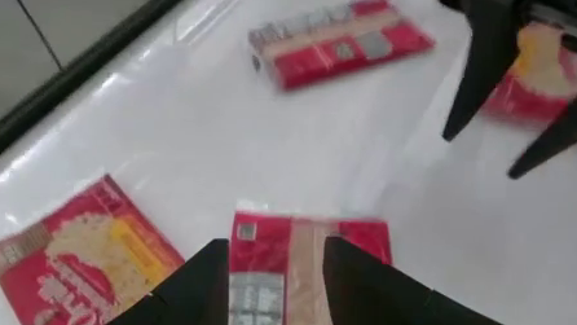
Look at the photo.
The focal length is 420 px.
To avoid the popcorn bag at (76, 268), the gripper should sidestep right.
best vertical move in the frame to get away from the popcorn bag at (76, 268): up
